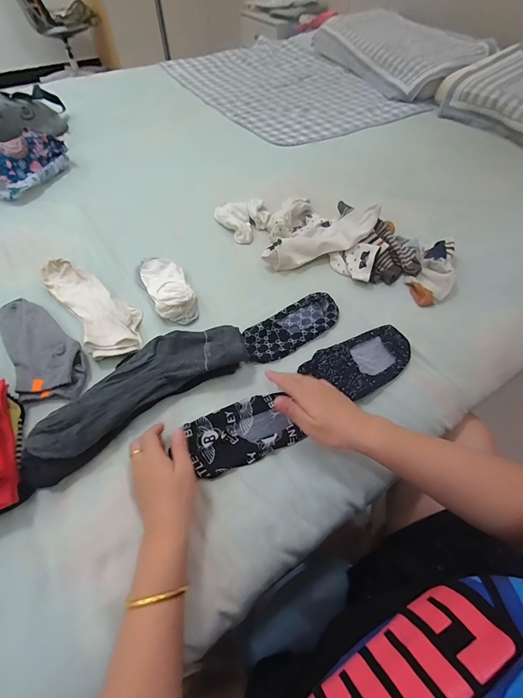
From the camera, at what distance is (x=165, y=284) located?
1.850 ft

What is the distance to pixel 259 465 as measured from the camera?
0.399 m

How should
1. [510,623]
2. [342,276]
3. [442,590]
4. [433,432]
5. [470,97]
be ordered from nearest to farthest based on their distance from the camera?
[510,623], [442,590], [433,432], [342,276], [470,97]

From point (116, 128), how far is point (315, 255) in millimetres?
859

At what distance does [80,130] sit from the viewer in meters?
0.960

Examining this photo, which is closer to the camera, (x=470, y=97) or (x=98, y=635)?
(x=98, y=635)

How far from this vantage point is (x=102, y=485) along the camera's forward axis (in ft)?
1.240

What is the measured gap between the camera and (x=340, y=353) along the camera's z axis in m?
0.490

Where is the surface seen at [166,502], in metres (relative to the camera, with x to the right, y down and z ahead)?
(-0.099, 0.161, 0.329)

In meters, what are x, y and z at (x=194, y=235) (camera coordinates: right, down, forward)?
(-0.147, -0.249, 0.686)

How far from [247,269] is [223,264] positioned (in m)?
0.053

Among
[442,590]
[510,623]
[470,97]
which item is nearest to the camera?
[510,623]

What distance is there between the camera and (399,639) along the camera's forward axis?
21.8 centimetres

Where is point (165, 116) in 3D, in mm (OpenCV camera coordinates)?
(-322, -782, 1056)

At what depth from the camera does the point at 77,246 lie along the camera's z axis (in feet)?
2.114

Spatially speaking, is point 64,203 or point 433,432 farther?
point 64,203

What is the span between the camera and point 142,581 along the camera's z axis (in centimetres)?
29.2

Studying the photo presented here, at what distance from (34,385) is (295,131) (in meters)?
1.001

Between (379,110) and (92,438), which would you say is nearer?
(92,438)

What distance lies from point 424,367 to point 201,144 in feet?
2.759

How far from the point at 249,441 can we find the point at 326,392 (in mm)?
121

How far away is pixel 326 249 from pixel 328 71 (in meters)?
1.176

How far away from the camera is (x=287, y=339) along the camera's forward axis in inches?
19.92
